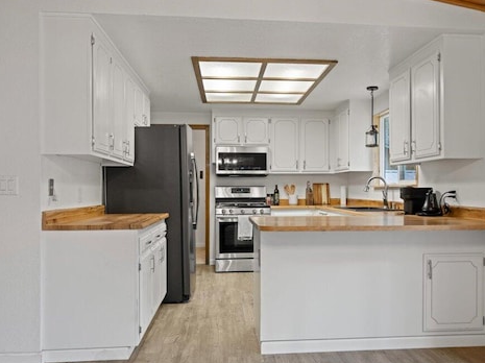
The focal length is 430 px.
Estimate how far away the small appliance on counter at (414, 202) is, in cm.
375.8
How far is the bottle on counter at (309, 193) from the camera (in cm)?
634.0
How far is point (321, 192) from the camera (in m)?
6.37
